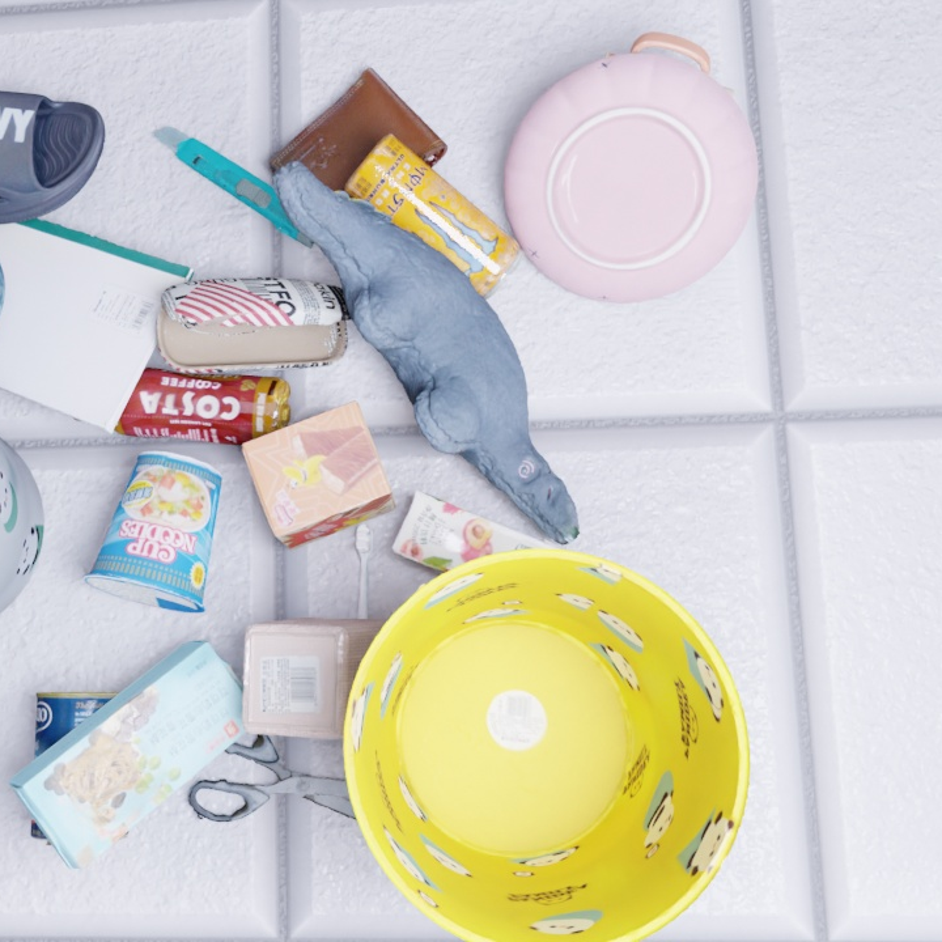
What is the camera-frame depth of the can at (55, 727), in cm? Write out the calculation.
Edge pixels: (100, 692), (32, 837)
Actual size across the view ≈ 12.3 cm
Apparent size = √((100 − 32)² + (837 − 692)²) = 160 px
Focal length ≈ 1200 px
Depth = focal length × actual size / apparent size = 1200 × 12.3 / 160 = 92.2 cm
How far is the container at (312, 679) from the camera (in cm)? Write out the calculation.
Edge pixels: (245, 631), (378, 631)
Actual size across the view ≈ 9.8 cm
Apparent size = 378 − 245 = 133 px
Depth = focal length × actual size / apparent size = 1200 × 9.8 / 133 = 88.4 cm
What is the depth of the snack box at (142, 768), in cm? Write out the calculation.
Edge pixels: (38, 828), (235, 674)
Actual size across the view ≈ 18.2 cm
Apparent size = √((235 − 38)² + (828 − 674)²) = 250 px
Depth = focal length × actual size / apparent size = 1200 × 18.2 / 250 = 87.4 cm
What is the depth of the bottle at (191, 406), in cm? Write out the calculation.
Edge pixels: (127, 401), (290, 414)
Actual size across the view ≈ 13.2 cm
Apparent size = √((290 − 127)² + (414 − 401)²) = 164 px
Depth = focal length × actual size / apparent size = 1200 × 13.2 / 164 = 96.6 cm
